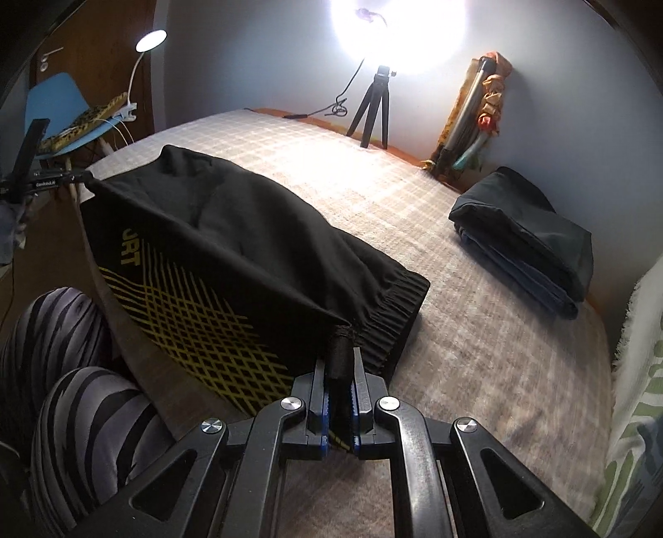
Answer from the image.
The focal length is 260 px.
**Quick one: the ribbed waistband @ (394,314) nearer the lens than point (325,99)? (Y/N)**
Y

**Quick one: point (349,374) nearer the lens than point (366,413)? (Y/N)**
N

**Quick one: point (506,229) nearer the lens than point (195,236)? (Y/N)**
N

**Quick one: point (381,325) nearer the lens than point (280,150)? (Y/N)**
Y

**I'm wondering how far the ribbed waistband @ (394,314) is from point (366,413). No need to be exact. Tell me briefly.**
About 0.13 m apart.

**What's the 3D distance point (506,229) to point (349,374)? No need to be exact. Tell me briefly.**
Somewhere around 0.32 m.

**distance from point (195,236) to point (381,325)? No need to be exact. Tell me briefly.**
About 0.14 m.

